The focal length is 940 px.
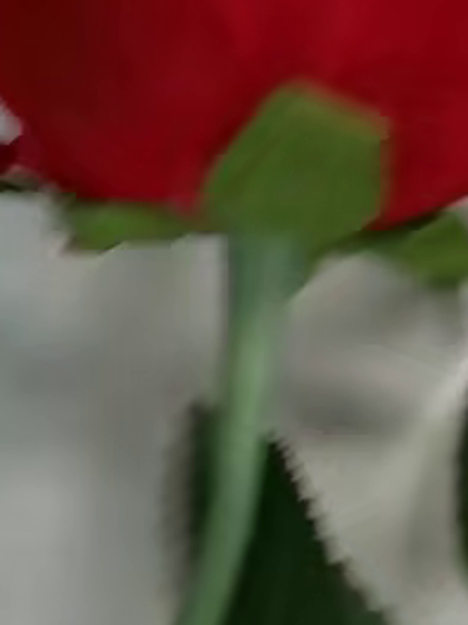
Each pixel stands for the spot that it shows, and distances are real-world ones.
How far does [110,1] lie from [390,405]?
70 mm

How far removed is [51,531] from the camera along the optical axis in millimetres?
132

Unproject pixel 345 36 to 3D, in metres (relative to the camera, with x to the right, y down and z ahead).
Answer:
(0.009, -0.022, 0.075)

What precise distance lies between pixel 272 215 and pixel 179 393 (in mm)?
50

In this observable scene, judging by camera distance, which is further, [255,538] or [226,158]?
[255,538]

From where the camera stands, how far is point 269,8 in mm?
73

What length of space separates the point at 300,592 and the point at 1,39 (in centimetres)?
6.7

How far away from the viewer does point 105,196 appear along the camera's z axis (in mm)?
95

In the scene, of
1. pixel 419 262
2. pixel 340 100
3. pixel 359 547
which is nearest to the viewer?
pixel 340 100

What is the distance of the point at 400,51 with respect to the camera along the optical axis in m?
0.08

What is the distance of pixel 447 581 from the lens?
122mm

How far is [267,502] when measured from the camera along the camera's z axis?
111mm

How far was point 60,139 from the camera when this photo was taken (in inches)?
3.57

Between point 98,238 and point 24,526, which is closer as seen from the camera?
point 98,238

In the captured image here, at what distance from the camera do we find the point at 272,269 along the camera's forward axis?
9.6 cm

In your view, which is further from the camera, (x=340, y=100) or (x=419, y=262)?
(x=419, y=262)

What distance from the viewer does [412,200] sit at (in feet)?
0.29

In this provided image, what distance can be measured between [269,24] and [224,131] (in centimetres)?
1.1

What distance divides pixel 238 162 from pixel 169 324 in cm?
5.4

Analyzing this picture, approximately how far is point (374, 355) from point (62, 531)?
0.164ft

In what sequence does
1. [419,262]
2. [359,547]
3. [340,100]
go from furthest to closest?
1. [359,547]
2. [419,262]
3. [340,100]

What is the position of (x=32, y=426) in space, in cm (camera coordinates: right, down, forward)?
(-2.9, 1.6, 13.5)

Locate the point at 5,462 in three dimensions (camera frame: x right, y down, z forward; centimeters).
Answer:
(-3.3, 2.2, 13.5)
